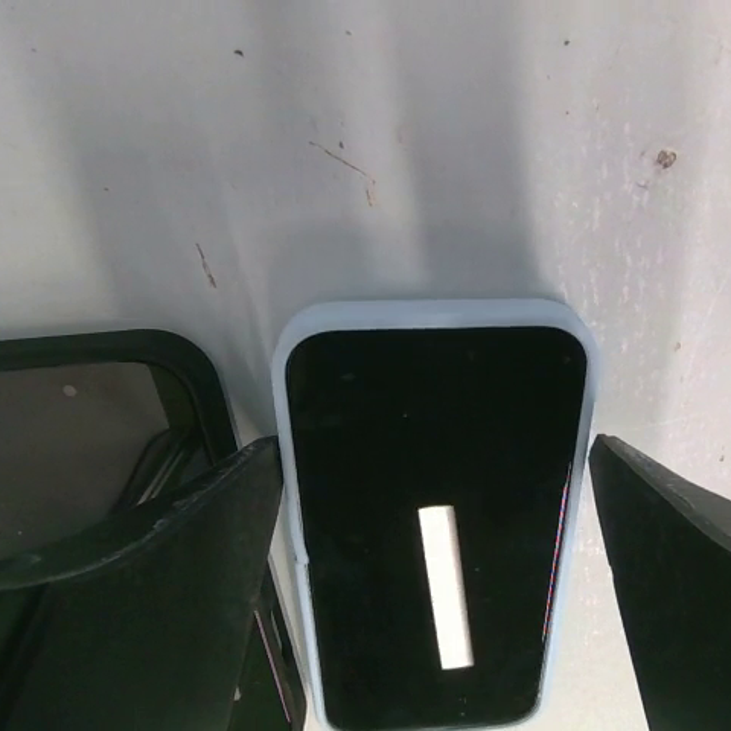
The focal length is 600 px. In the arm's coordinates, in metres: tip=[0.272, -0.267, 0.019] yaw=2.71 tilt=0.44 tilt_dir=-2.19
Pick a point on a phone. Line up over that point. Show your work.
Phone: at (434, 520)
Spot straight below the gripper: (434, 440)
Gap right in the picture ≈ -0.001 m
Gap up in the picture ≈ -0.025 m
Picture right, in the arm's axes = (cos(yaw), sin(yaw)) = (cos(2.71), sin(2.71)) = (-0.908, 0.418)
Picture up, in the arm's axes = (-sin(yaw), cos(yaw)) = (-0.418, -0.908)
Move = gap right × picture right + gap up × picture up = -0.001 × (-0.908, 0.418) + (-0.025) × (-0.418, -0.908) = (0.011, 0.022) m
Goal = tip + move = (0.272, -0.267) + (0.011, 0.022) = (0.283, -0.245) m
Length of the move = √(0.011² + 0.022²) = 0.025 m
Lined up already (within 0.02 m)? 0.025 ≥ 0.02, so no
